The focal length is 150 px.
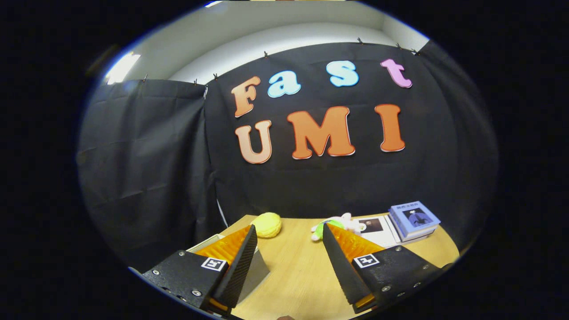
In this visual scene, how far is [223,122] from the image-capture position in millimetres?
1066

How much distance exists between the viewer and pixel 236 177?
108.7cm

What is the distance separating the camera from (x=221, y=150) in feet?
3.612

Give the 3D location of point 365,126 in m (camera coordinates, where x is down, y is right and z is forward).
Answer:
(-0.247, 0.423, 0.702)

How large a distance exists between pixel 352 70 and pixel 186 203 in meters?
1.537

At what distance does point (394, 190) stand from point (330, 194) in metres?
0.402

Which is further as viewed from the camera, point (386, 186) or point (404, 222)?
point (386, 186)

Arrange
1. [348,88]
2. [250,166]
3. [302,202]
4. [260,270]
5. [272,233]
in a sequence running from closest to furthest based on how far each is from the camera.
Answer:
[260,270]
[272,233]
[348,88]
[302,202]
[250,166]

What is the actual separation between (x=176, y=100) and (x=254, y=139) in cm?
90.6

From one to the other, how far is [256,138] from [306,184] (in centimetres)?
48.1

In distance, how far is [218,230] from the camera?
3.283 ft

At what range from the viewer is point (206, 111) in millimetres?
1138

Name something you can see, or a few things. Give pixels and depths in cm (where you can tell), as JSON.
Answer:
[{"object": "yellow toy", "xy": [266, 224], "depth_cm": 62.3}, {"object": "grey box", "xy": [254, 272], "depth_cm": 30.4}, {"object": "table", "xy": [298, 275]}]

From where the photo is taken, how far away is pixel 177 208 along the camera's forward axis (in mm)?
762

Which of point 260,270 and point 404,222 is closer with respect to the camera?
point 260,270

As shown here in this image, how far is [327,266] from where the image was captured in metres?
0.365

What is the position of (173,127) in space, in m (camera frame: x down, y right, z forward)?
(-0.353, -0.921, 0.858)

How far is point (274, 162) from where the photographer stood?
37.07 inches
